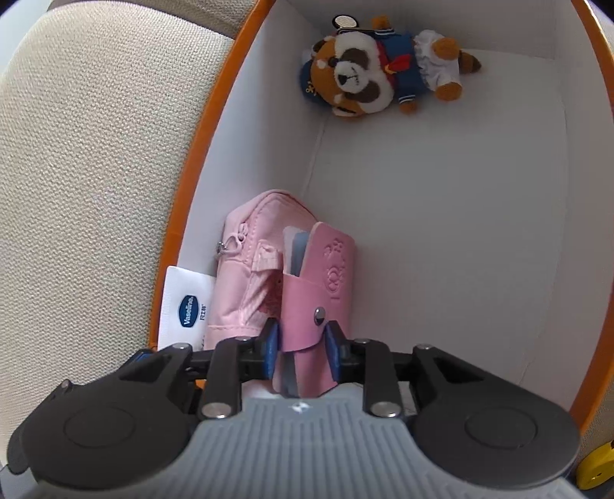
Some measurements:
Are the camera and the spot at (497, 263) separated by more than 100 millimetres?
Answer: yes
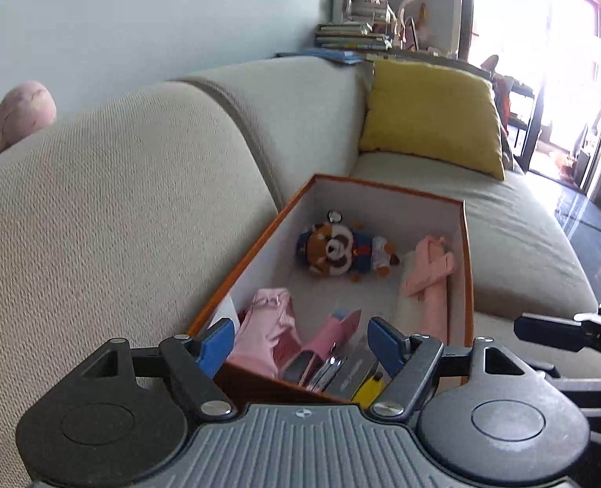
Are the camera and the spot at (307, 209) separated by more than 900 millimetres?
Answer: no
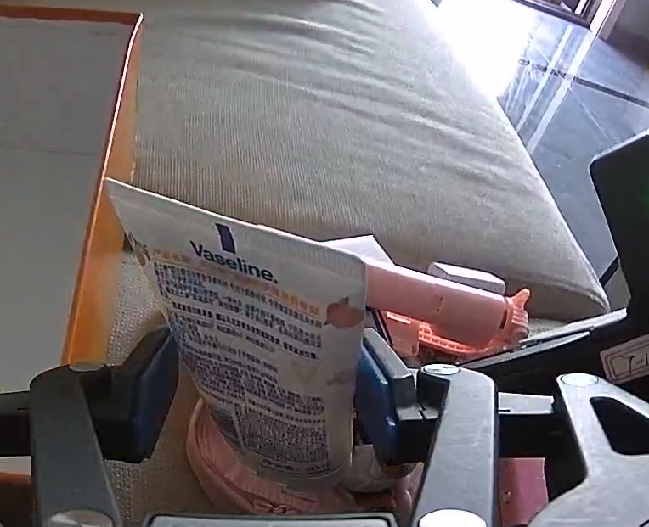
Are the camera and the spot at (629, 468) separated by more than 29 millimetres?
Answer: yes
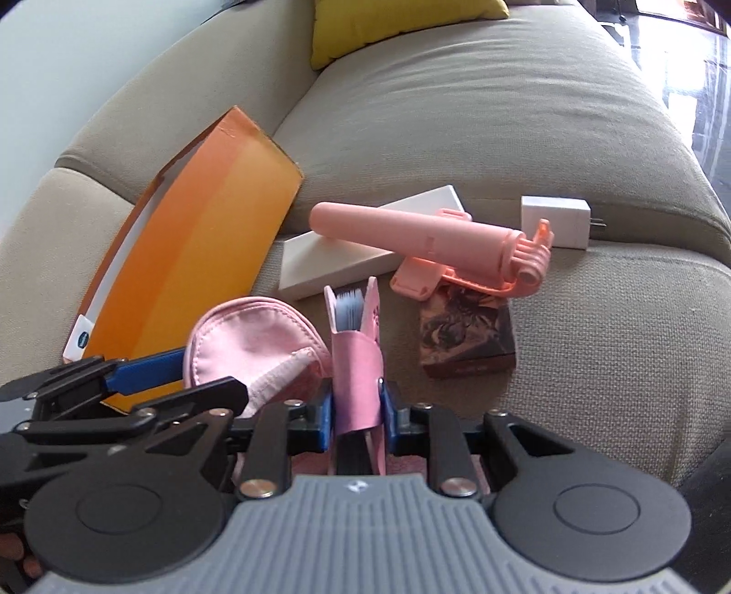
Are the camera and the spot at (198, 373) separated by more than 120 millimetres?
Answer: yes
